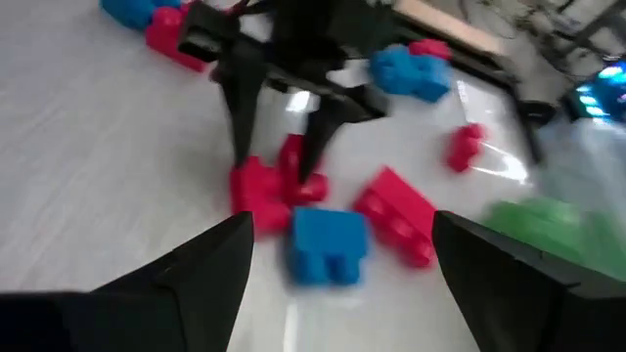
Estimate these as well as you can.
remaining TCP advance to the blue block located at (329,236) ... 133 millimeters
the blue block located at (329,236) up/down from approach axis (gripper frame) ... down: 83 millimeters
